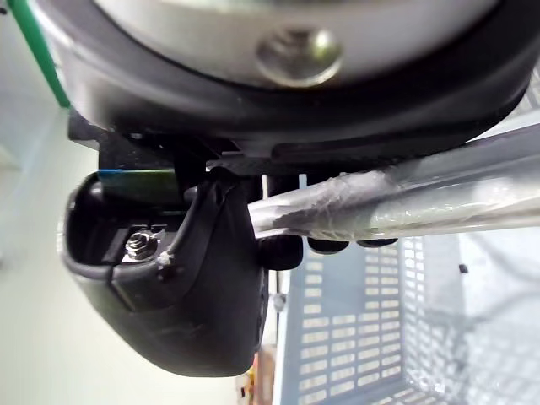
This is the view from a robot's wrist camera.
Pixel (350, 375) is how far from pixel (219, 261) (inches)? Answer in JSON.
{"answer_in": 10.4}
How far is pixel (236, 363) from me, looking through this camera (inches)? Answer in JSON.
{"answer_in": 3.2}
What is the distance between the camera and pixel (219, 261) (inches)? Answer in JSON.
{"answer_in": 2.5}
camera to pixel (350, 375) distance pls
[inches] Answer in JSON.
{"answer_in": 10.2}
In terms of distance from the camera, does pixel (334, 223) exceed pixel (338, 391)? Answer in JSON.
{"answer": false}
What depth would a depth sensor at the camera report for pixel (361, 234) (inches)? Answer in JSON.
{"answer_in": 3.1}
